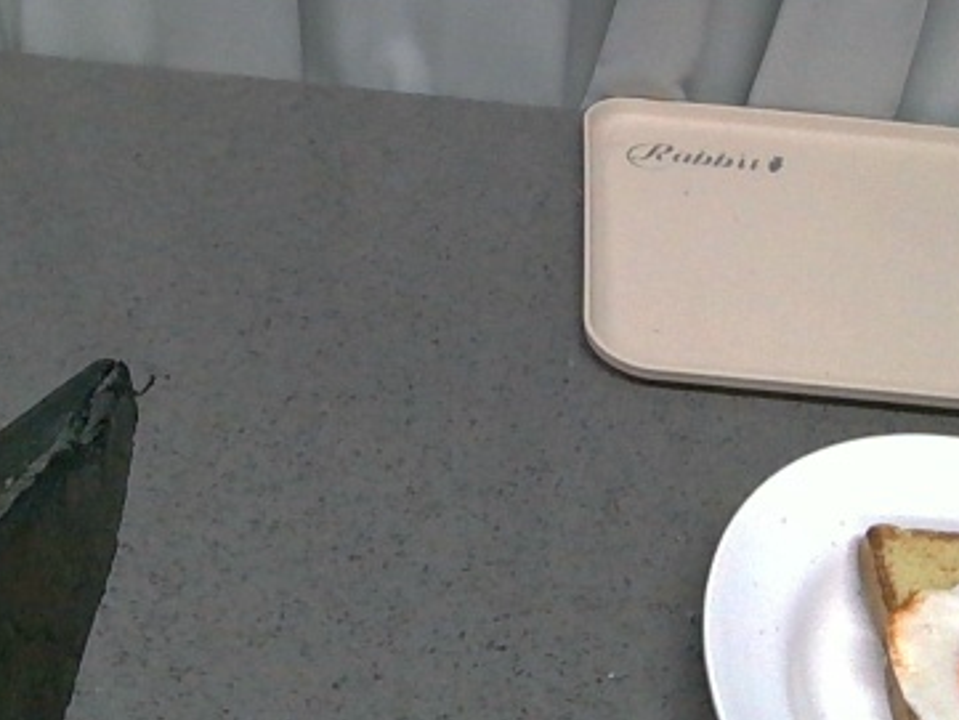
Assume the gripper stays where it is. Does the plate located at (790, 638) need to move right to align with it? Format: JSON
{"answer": false}

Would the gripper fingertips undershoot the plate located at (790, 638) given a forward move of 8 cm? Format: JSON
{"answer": true}

